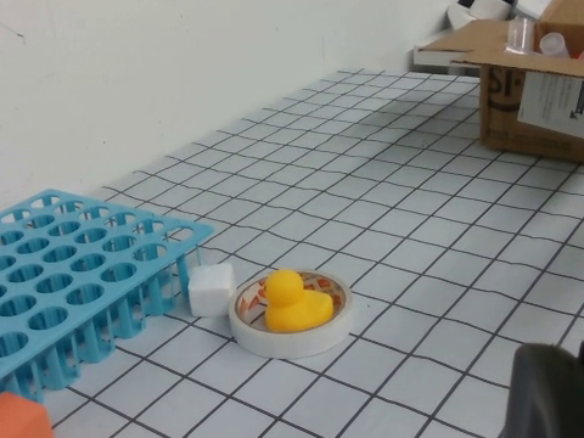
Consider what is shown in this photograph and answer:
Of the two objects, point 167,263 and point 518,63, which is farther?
point 518,63

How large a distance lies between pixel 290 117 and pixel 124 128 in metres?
0.25

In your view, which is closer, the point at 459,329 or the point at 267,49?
the point at 459,329

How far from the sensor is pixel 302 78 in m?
1.10

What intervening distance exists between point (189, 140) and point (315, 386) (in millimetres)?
507

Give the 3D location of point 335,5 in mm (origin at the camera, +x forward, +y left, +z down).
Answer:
(1119, -65, -324)

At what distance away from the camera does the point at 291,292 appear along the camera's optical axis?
526mm

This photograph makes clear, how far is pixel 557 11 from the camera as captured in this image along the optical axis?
0.86m

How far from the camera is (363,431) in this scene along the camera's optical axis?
1.448ft

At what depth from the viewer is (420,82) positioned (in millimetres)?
1100

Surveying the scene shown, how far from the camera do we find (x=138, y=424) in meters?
0.47

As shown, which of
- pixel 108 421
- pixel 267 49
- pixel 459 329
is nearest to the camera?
pixel 108 421

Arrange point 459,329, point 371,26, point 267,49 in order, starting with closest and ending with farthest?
point 459,329, point 267,49, point 371,26

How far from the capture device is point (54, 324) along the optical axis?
50.8cm

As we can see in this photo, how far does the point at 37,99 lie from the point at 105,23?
113 millimetres

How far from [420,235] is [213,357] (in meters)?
0.23

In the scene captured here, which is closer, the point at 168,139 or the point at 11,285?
the point at 11,285

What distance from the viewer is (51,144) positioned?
758 mm

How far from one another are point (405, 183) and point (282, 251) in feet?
0.60

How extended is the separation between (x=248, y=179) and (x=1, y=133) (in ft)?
0.84

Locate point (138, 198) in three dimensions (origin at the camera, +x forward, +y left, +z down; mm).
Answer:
(791, 165, -22)

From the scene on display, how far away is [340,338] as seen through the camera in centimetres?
52.2

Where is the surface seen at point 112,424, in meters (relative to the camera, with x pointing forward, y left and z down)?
(0.467, 0.112, 0.129)
